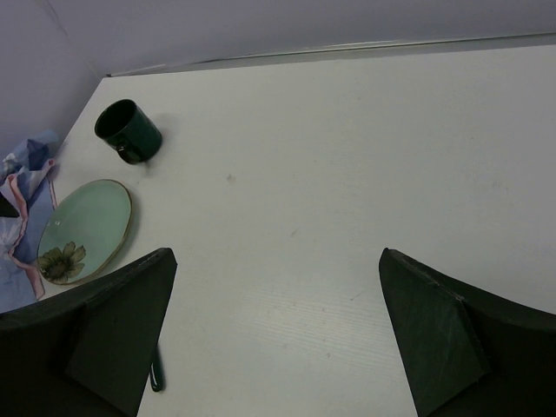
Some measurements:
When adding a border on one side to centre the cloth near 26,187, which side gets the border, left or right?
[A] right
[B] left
B
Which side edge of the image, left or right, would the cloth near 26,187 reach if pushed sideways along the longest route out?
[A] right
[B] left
A
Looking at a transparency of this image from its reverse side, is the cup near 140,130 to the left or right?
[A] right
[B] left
A
